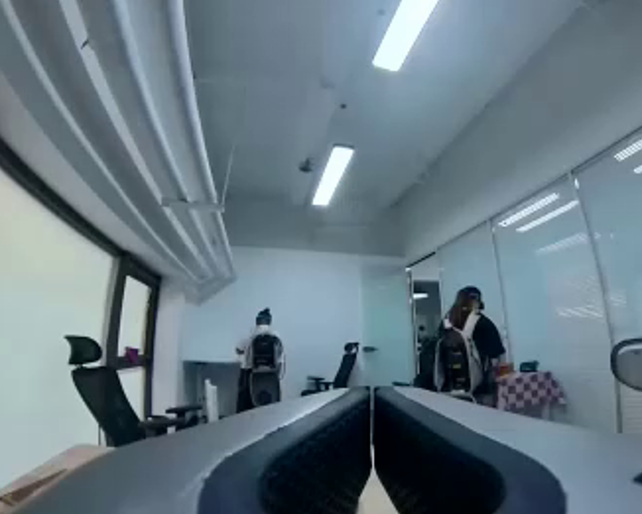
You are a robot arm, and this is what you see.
> Depth reading at the surface at [499, 16]?
[a] 1.60 m [b] 3.27 m [c] 13.75 m [d] 6.70 m
a
> So how far away from us is the surface at [560, 400] in this picture?
[a] 0.59 m [b] 1.81 m [c] 3.19 m [d] 1.03 m
b
> What distance separates the surface at [448, 178] from the surface at [333, 201]?
[a] 1.87 m [b] 1.01 m
a
> What's the extra depth of the surface at [448, 178] beyond the surface at [91, 160]?
[a] 12.72 m [b] 4.02 m [c] 7.15 m [d] 2.26 m
d
> i need the depth for the surface at [333, 201]
[a] 19.84 m [b] 4.72 m [c] 2.30 m [d] 9.67 m
b
> Find the depth of the surface at [377, 225].
[a] 8.79 m [b] 4.86 m [c] 2.68 m [d] 1.48 m
b
> Where along the depth axis is the surface at [577, 180], counting from the camera?
[a] 1.81 m [b] 3.54 m [c] 0.93 m
a
